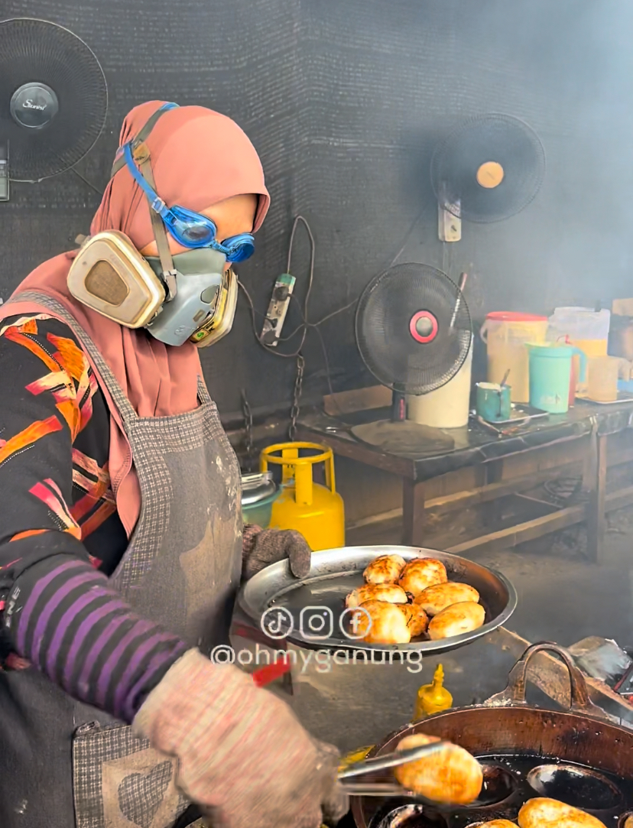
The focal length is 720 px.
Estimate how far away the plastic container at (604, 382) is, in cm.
492.2
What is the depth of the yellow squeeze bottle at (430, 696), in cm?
185.5
